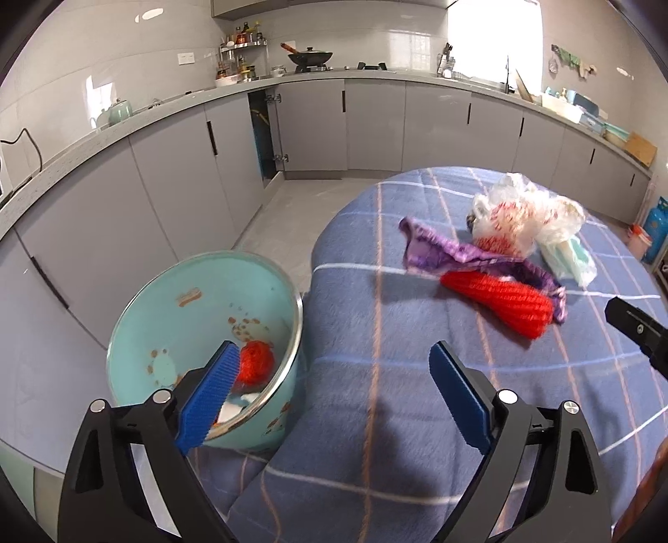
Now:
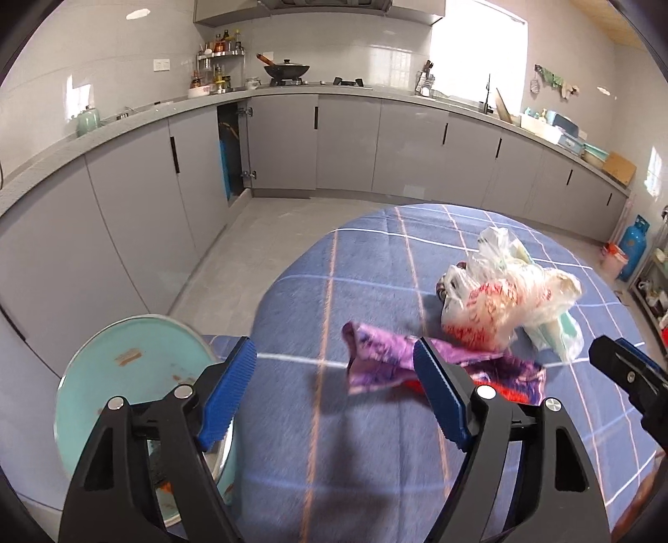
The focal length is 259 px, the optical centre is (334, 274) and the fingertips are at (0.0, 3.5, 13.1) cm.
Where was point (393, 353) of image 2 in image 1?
[439, 240]
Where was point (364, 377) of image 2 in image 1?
[418, 260]
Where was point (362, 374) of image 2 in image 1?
[416, 256]
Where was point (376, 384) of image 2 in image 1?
[426, 270]
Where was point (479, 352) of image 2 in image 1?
[504, 255]
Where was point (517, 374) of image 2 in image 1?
[540, 287]
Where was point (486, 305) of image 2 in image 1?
[505, 216]
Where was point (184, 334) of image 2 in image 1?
[253, 262]
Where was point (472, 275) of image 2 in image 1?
[493, 202]
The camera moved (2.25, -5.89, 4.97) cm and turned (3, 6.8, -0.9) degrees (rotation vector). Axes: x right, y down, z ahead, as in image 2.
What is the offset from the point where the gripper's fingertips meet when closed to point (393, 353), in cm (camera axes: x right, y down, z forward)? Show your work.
Same point in image 1: (439, 240)
Lens distortion: small
With the camera's turn undone = (439, 240) rotated by (-3, -6.8, 0.9) degrees = (405, 256)
Disparity in y = 256 − 353 = -97 px
Pixels from centre = 256 − 274 = -18 px
Depth = (focal length × move down − pixels from centre × move ahead) / disparity = (259 × (-5.89) − (-18) × 4.97) / (-97) = (-1525.51 − (-89.46)) / (-97) = -1436.05 / (-97) = 14.8 cm
Right of the camera ≈ 3.6 cm
Down from the camera ≈ 4.7 cm
Offset = (right, down, depth) − fingertips = (3.6, 4.7, 14.8) − (0.0, 3.5, 13.1) = (3.6, 1.2, 1.7) cm
Between the fingers? maybe
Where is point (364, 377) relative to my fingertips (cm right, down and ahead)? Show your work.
Same point in image 1: (418, 260)
Lens distortion: too large to triangulate
Depth by eye ≈ 13.7 cm
Right of the camera ≈ 1.7 cm
Down from the camera ≈ 5.8 cm
Offset = (right, down, depth) − fingertips = (1.7, 5.8, 13.7) − (0.0, 3.5, 13.1) = (1.7, 2.3, 0.6) cm
Between the fingers? no
